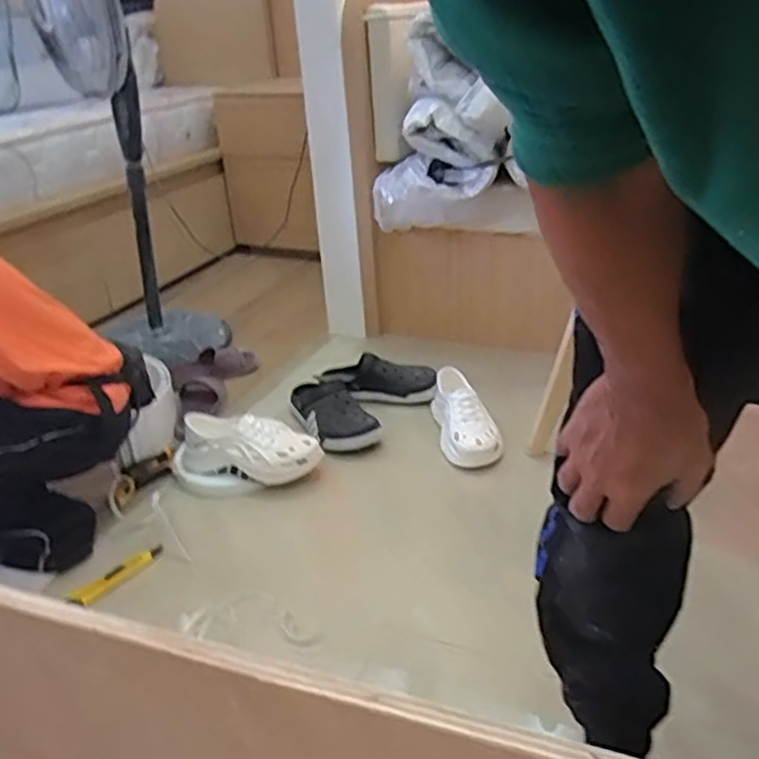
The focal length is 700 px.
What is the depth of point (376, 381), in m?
1.472
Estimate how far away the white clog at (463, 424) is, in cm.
136.7
